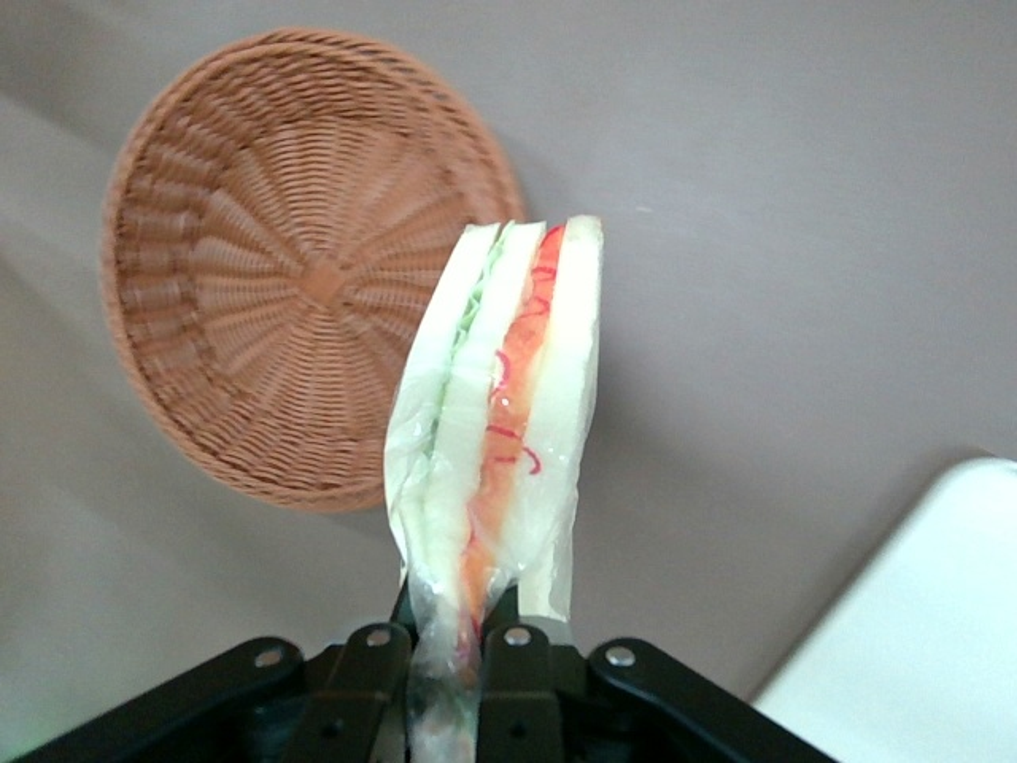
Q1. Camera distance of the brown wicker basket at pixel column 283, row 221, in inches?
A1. 16.5 in.

